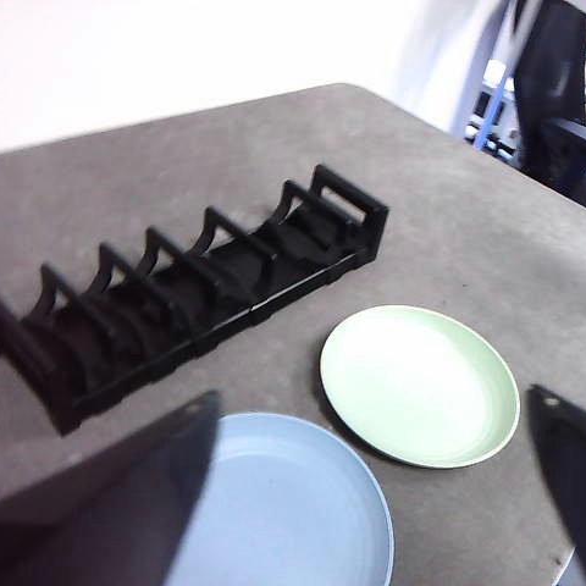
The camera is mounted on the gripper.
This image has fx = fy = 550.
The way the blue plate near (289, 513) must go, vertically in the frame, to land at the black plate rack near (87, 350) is up.
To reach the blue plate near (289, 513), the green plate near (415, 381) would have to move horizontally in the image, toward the left.
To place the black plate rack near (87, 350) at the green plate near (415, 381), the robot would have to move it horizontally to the right in the image.
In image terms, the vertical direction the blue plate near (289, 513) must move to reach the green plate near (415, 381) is up.
